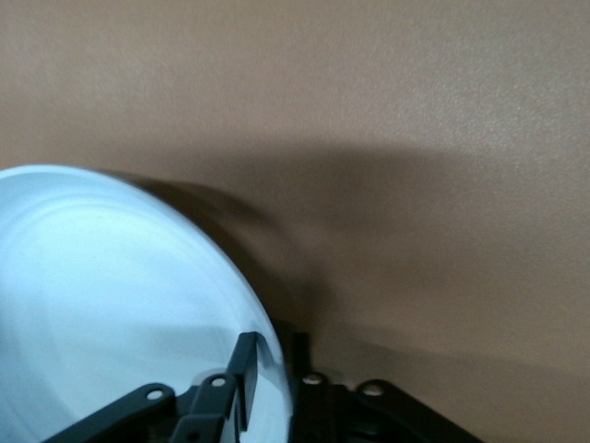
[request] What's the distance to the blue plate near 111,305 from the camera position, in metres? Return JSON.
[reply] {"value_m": 0.170}
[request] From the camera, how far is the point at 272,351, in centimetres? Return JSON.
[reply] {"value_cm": 14.3}
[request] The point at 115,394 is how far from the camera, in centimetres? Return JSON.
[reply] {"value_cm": 17.9}
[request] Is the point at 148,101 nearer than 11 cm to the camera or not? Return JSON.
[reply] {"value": false}
